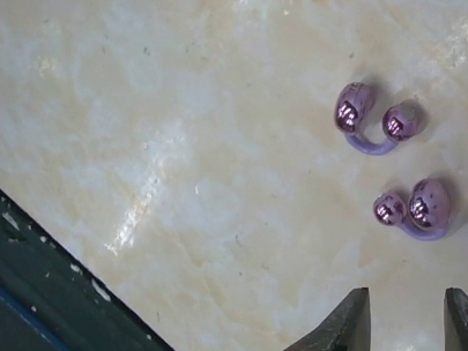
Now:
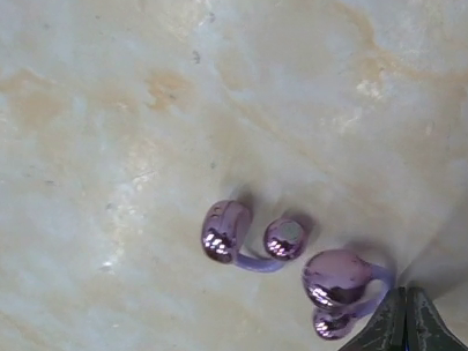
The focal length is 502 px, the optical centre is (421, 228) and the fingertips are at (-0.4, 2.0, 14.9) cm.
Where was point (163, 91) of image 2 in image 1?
out of view
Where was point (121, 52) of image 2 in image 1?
out of view
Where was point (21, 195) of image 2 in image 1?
[175, 68]
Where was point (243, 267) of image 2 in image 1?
[355, 147]
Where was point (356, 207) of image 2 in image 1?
[463, 103]
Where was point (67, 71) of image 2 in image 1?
out of view
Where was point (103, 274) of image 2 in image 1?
[223, 147]
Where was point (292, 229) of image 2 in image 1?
[409, 114]
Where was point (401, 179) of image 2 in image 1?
out of view
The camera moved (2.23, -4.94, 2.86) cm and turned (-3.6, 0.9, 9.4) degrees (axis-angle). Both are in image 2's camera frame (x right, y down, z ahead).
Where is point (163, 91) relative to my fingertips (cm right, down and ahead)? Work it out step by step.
Match in image 1: out of view, so can't triangulate
Estimated depth ≈ 13.7 cm
Right of the camera = (x - centre x) × depth / focal length = (163 - 421) × 13.7 / 502 = -7.0 cm
Down from the camera = (y - centre y) × depth / focal length = (91 - 228) × 13.7 / 502 = -3.7 cm
From the fingertips = (right, down, depth) - fingertips = (-7.0, -3.7, 13.7) - (-0.4, 2.0, 14.9) = (-6.6, -5.7, -1.2) cm
Is that point where the fingertips would close? no
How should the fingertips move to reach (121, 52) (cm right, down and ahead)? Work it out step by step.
Match in image 1: out of view, so can't triangulate
Estimated depth ≈ 13.4 cm
Right of the camera = (x - centre x) × depth / focal length = (121 - 421) × 13.4 / 502 = -8.0 cm
Down from the camera = (y - centre y) × depth / focal length = (52 - 228) × 13.4 / 502 = -4.7 cm
From the fingertips = (right, down, depth) - fingertips = (-8.0, -4.7, 13.4) - (-0.4, 2.0, 14.9) = (-7.6, -6.7, -1.5) cm
Is that point where the fingertips would close? no
